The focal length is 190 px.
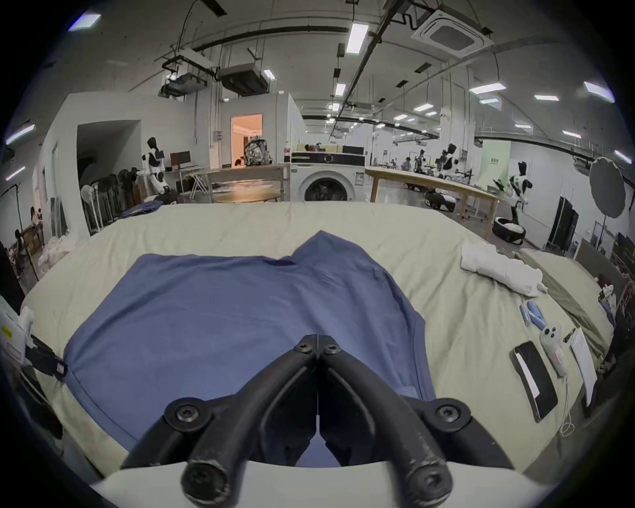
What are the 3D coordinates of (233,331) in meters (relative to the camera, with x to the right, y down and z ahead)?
(-0.131, 0.120, 0.259)

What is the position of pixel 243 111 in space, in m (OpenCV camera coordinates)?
(-2.446, -4.730, 4.749)

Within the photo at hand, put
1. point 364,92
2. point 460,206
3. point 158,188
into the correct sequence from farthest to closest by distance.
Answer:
point 364,92 > point 460,206 > point 158,188

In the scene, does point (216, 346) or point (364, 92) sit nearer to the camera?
point (216, 346)

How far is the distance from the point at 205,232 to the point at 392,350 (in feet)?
2.082

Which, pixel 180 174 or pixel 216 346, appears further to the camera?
pixel 180 174

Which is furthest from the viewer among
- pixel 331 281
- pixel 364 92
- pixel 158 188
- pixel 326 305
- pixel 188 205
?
pixel 364 92

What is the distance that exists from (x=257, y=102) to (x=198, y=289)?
6.841m

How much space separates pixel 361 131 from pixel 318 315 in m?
8.095

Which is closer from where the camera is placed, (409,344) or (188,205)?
(409,344)

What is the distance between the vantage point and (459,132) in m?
4.114

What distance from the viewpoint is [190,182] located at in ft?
14.179

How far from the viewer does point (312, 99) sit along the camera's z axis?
6.122 m

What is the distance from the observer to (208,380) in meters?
0.184

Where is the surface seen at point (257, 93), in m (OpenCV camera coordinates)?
(-1.929, -5.200, 4.426)

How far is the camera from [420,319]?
0.870 ft

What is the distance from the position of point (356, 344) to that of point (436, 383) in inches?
5.15

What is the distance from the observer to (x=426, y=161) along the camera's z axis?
5.292 meters

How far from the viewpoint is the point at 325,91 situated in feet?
19.050

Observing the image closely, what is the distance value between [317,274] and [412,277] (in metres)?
0.211

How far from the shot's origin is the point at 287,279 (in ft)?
1.235

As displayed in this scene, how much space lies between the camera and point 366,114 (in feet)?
20.519

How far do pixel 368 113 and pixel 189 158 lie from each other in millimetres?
6897
